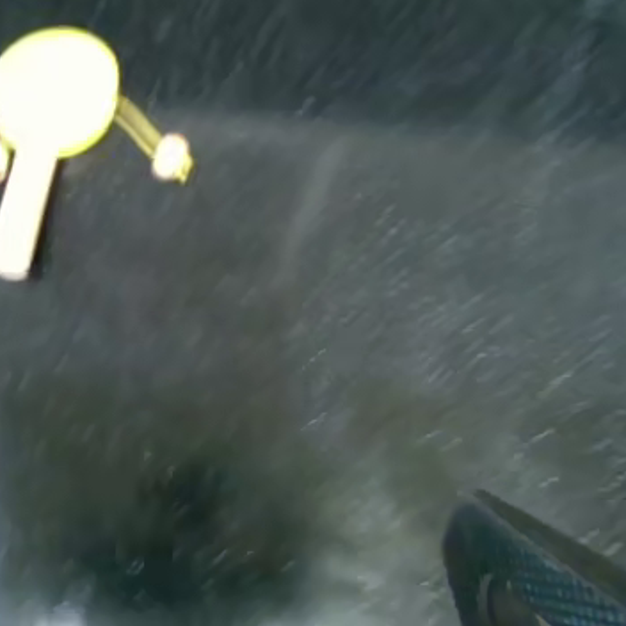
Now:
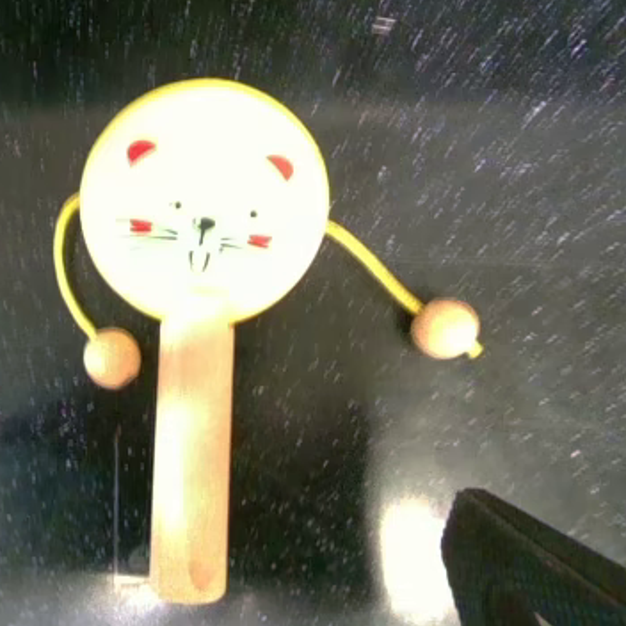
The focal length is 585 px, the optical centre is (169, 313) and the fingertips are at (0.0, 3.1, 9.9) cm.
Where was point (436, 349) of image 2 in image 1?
[162, 172]
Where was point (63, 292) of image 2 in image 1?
out of view
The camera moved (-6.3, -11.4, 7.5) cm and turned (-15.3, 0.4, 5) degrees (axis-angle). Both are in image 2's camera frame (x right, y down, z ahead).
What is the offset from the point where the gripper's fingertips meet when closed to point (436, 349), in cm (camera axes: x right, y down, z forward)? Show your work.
Same point in image 1: (162, 172)
Lens distortion: small
With the camera's turn undone = (162, 172) rotated by (15.3, -0.4, -5) degrees = (136, -8)
Parallax in y = -8 - 349 = -357 px
Pixels from centre = -8 - 313 = -321 px
Depth = (focal length · move down - pixels from centre · move ahead) / parallax = (585 · (-11.4) - (-321) · 7.5) / (-357) = (-6669 - (-2407.5)) / (-357) = -4261.5 / (-357) = 11.9 cm
Right of the camera = (x - centre x) · depth / focal length = (436 - 169) · 11.9 / 585 = 5.4 cm
Down from the camera = (y - centre y) · depth / focal length = (349 - 313) · 11.9 / 585 = 0.7 cm
From the fingertips = (right, down, depth) - fingertips = (5.4, 0.7, 11.9) - (0.0, 3.1, 9.9) = (5.4, -2.4, 2.0) cm
If I closed now, would that point be between the fingertips? no
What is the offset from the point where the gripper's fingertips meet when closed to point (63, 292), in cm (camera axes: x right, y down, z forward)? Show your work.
Same point in image 1: out of view, so can't triangulate
Estimated depth ≈ 12.1 cm
Right of the camera = (x - centre x) · depth / focal length = (63 - 169) · 12.1 / 585 = -2.2 cm
Down from the camera = (y - centre y) · depth / focal length = (292 - 313) · 12.1 / 585 = -0.4 cm
From the fingertips = (right, down, depth) - fingertips = (-2.2, -0.4, 12.1) - (0.0, 3.1, 9.9) = (-2.2, -3.5, 2.2) cm
If I closed now, would that point be between the fingertips? no
